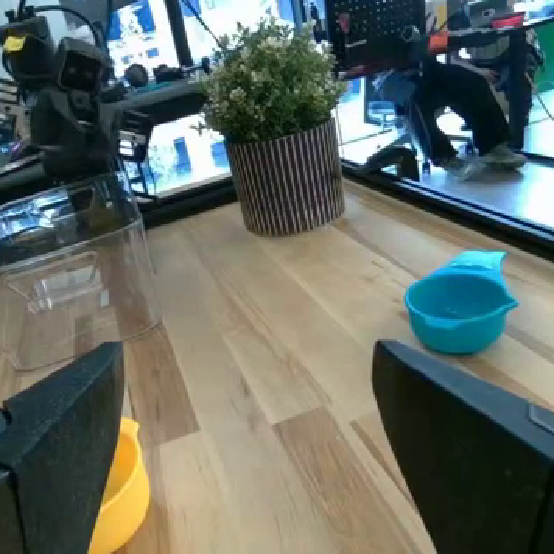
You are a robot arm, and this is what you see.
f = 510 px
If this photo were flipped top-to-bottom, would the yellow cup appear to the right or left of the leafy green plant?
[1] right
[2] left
[2]
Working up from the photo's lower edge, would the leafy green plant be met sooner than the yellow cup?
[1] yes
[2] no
[2]
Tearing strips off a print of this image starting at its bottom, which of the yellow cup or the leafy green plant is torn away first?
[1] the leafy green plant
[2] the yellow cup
[2]
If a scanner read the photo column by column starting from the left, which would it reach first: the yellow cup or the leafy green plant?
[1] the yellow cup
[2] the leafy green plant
[1]
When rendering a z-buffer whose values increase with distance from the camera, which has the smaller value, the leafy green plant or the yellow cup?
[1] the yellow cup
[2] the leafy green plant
[1]
